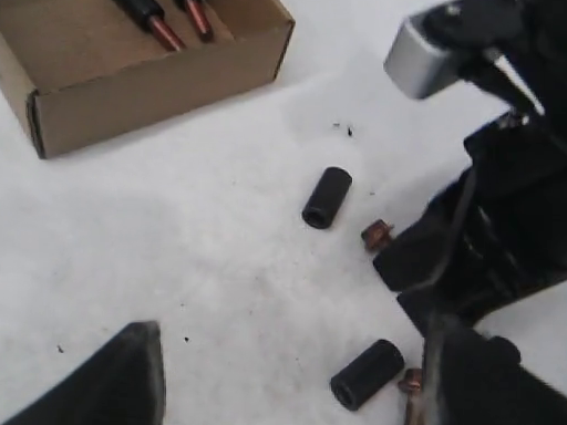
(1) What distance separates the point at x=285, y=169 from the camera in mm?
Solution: Roughly 311 mm.
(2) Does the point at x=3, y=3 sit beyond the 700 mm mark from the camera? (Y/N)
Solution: N.
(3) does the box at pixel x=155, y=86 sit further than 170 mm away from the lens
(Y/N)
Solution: Y.
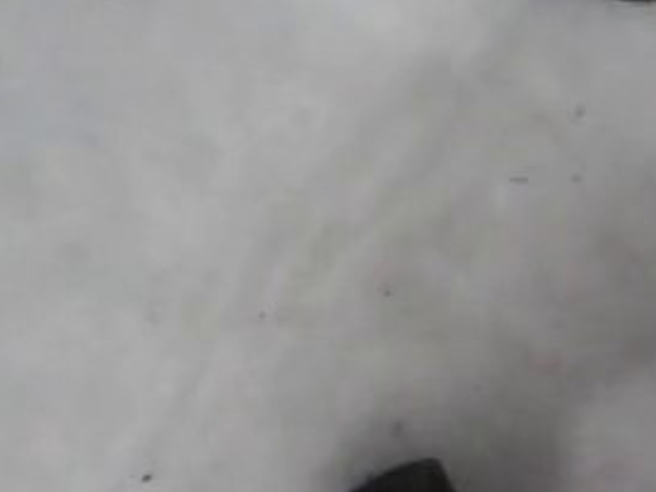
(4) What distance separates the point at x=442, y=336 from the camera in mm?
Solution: Roughly 143 mm.
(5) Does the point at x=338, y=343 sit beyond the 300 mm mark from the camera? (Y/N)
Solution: N.
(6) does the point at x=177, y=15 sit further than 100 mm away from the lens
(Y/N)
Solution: Y.
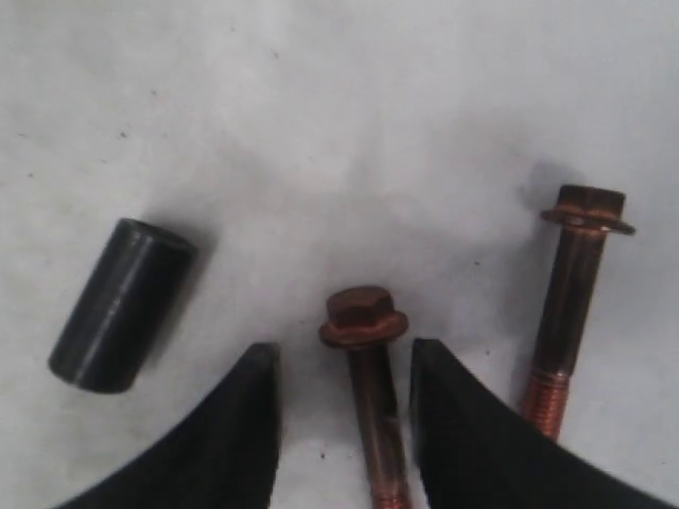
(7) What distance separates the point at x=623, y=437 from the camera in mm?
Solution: Roughly 140 mm.
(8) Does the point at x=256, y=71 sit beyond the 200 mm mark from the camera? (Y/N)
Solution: N.
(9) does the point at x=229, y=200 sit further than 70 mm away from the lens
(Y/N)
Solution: Y.
